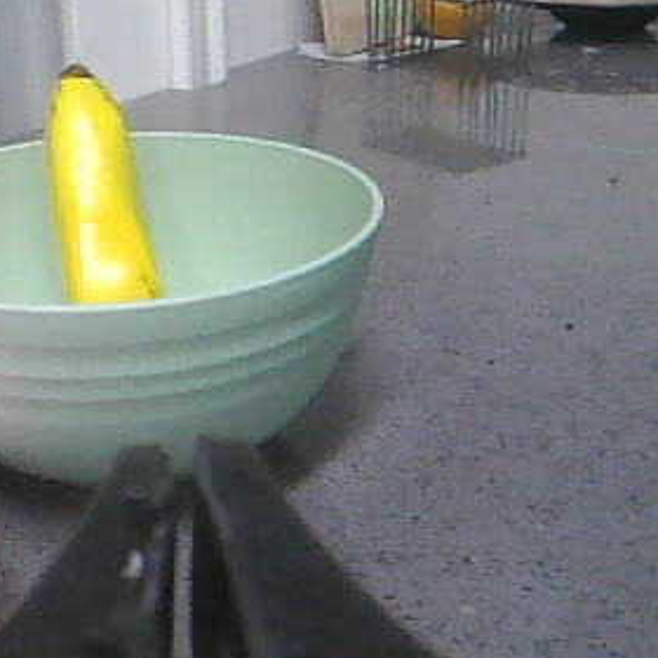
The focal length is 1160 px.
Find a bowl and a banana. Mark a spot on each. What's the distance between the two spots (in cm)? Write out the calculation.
Bowl: pixel (45, 381), depth ≈ 34.9 cm
Banana: pixel (92, 163), depth ≈ 48.0 cm
Offset across the image ≈ 7.6 cm
Depth offset = 48.0 - 34.9 = 13.1 cm
Total distance = √(offset across the image² + depth offset²) = √(7.6² + 13.1²) = 15.1 cm
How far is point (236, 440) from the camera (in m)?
0.125
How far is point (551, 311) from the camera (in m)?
0.563
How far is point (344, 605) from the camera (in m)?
0.084
